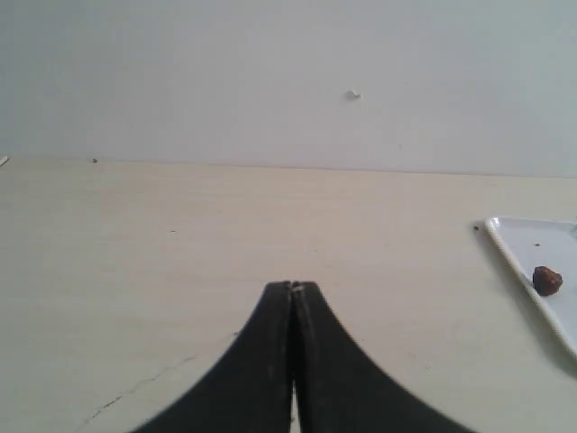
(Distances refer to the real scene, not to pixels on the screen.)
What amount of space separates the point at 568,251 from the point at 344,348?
22.10 inches

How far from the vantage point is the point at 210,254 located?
0.494m

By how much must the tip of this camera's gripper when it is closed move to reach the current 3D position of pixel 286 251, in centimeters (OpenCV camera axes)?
(-0.2, 3.1, 39.0)

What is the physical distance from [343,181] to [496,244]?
0.765ft

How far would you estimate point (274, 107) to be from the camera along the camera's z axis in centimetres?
66.9

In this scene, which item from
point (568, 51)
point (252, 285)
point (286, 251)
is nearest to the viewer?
point (252, 285)

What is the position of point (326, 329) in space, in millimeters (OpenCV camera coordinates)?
(8, 27, 90)

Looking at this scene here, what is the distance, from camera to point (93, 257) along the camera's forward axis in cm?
48.0

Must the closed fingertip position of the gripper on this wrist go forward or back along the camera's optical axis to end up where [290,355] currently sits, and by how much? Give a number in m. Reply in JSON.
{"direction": "back", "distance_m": 0.023}

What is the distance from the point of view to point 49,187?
0.615 meters

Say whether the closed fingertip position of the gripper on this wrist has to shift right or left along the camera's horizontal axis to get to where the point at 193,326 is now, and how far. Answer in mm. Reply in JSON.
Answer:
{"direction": "left", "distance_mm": 85}

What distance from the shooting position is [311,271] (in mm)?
476

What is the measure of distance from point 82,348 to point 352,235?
12.41 inches

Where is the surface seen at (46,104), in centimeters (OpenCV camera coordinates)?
(-34.8, -13.3, 65.0)

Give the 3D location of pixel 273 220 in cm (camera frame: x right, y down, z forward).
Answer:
(-1.7, 3.1, 56.9)

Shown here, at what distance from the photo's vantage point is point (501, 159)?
73.6 centimetres

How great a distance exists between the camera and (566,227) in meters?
0.585

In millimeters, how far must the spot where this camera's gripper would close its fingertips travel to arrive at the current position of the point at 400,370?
286

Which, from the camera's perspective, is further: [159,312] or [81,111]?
[81,111]

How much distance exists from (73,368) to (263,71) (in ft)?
1.465

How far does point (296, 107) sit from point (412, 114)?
0.180 metres

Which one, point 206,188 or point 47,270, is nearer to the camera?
point 47,270

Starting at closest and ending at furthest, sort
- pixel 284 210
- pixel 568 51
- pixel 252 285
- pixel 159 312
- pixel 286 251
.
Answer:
pixel 159 312 → pixel 252 285 → pixel 286 251 → pixel 284 210 → pixel 568 51

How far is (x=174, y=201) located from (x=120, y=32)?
0.239m

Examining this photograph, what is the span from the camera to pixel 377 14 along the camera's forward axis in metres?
0.609

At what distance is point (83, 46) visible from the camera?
0.610 m

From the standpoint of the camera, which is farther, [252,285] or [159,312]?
[252,285]
